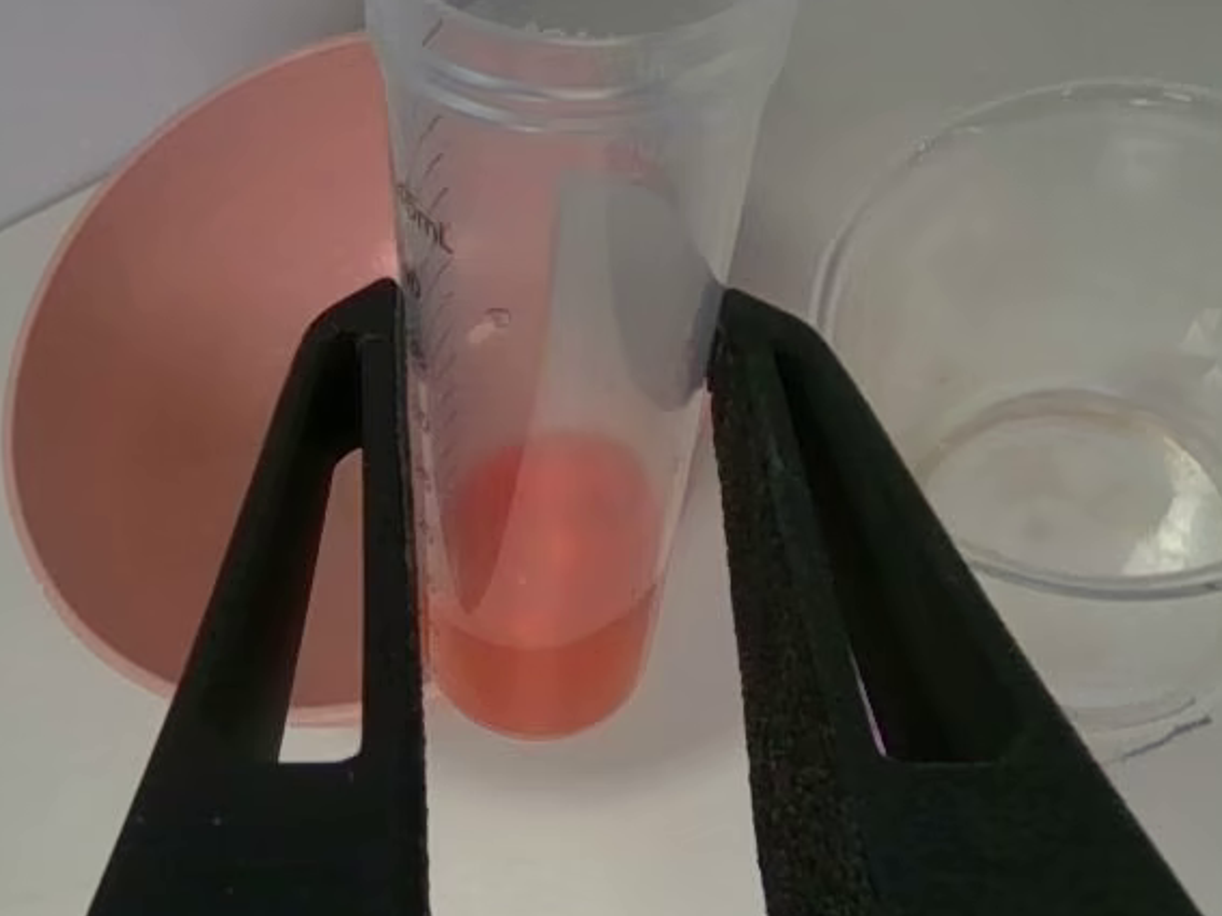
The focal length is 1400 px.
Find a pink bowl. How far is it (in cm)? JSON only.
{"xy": [231, 229], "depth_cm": 32.6}
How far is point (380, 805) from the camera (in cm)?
7.8
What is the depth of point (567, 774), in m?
0.300
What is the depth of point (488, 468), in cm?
12.5
